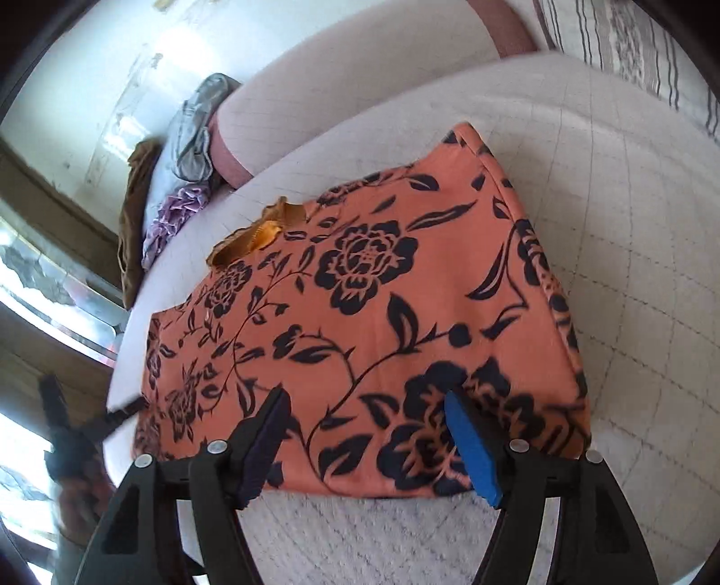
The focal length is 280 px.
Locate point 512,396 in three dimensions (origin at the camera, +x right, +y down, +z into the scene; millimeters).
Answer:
(62, 34, 101)

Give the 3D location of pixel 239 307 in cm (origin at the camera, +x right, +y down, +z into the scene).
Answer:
(-11.4, -0.7, 23.4)

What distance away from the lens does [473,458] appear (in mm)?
80

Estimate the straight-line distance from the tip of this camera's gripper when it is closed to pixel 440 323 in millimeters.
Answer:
48

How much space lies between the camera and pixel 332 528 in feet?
0.470

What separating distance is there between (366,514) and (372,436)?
2.73 inches

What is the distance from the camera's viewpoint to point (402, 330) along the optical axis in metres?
0.141

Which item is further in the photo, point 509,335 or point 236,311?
point 236,311

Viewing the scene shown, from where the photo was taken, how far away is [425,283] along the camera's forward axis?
0.478 feet

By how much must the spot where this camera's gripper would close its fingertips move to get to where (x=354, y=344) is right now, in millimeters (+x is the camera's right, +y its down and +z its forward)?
(-7, -20, 23)

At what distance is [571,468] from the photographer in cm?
5.8

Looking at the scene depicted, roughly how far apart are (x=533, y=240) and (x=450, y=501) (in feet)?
0.479

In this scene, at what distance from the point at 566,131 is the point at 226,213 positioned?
1.979ft

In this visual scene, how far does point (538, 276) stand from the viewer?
0.111 m

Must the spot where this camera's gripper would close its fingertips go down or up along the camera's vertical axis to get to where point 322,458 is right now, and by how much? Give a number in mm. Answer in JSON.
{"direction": "down", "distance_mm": 37}

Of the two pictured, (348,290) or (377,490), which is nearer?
(377,490)

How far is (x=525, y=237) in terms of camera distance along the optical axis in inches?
4.78

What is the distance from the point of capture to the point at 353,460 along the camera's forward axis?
12.0cm

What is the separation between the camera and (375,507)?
0.462ft

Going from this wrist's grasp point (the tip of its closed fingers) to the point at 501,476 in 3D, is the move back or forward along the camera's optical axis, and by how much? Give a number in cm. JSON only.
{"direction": "back", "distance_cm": 6.5}

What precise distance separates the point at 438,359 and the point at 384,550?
0.125m

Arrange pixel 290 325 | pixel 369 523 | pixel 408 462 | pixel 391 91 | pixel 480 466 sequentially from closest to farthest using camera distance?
pixel 480 466
pixel 408 462
pixel 369 523
pixel 290 325
pixel 391 91

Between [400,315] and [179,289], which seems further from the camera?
[179,289]

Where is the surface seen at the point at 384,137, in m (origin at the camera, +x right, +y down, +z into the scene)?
(0.026, -0.238, 0.318)

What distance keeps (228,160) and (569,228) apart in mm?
667

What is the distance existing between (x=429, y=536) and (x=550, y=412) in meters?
0.098

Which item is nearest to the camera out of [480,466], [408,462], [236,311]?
[480,466]
